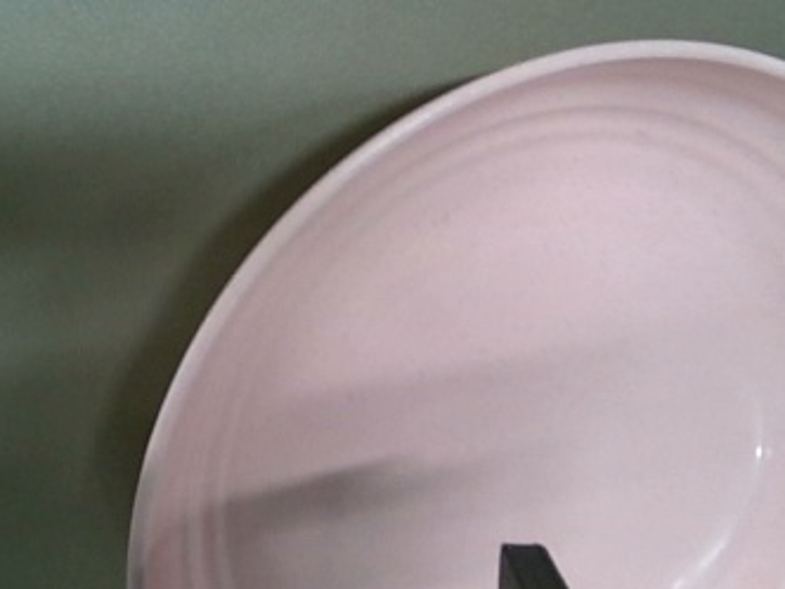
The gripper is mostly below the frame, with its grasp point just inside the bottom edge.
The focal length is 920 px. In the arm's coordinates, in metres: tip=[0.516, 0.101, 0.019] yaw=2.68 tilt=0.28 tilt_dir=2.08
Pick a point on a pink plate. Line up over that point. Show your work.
Pink plate: pixel (641, 308)
Where the gripper would land: (215, 513)
Gap right in the picture ≈ 0.098 m
Gap up in the picture ≈ 0.030 m
Picture right, in the arm's axes = (cos(yaw), sin(yaw)) = (cos(2.68), sin(2.68)) = (-0.895, 0.445)
Picture up, in the arm's axes = (-sin(yaw), cos(yaw)) = (-0.445, -0.895)
Move = gap right * picture right + gap up * picture up = 0.098 * (-0.895, 0.445) + 0.030 * (-0.445, -0.895) = (-0.101, 0.017) m
Target = tip + move = (0.516, 0.101) + (-0.101, 0.017) = (0.415, 0.118) m
Length of the move = sqrt((-0.101)^2 + 0.017^2) = 0.102 m
Lined up before moving (within 0.02 m)? 0.102 >= 0.02, so no
